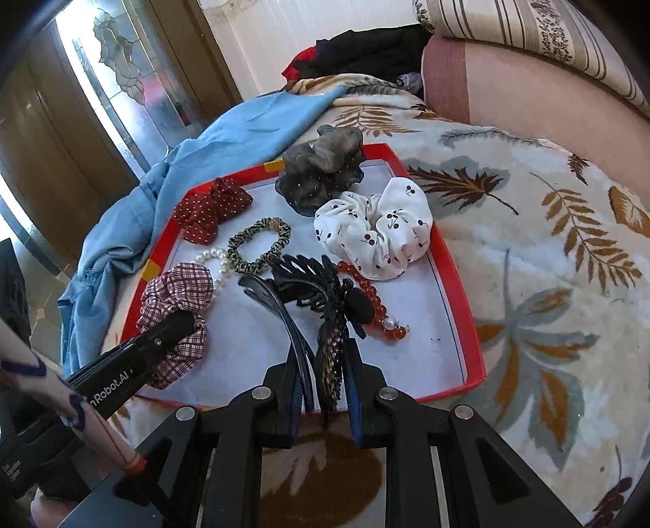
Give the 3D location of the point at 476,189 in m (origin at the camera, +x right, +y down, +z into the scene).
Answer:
(0.163, -0.095, 0.211)

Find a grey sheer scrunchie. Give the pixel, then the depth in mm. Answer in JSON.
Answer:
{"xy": [321, 167], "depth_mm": 185}

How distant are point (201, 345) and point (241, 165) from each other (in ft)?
0.941

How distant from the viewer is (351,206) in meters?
0.176

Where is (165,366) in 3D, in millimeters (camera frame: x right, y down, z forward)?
(-103, 57, 135)

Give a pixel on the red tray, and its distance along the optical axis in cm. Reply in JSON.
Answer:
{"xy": [463, 317], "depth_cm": 12.2}

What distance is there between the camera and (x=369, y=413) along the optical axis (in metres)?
0.069

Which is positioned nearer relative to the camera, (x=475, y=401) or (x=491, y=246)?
(x=475, y=401)

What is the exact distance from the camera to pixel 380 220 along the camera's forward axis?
0.515 feet

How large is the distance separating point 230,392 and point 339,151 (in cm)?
19.9

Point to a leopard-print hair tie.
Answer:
(260, 244)

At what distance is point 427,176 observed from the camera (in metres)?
0.241

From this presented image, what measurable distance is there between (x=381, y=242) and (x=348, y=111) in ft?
1.243

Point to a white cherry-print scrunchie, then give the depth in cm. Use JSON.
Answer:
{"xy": [374, 232], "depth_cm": 15.6}

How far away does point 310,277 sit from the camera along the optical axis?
5.28 inches

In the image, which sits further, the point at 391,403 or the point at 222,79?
the point at 222,79

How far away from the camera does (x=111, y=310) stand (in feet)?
0.760

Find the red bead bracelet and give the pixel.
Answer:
(380,308)

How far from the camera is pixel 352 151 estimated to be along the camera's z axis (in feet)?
0.643

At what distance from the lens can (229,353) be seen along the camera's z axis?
16.3 cm

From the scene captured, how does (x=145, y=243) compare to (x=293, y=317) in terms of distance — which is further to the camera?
(x=145, y=243)

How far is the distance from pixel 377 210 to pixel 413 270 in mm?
50
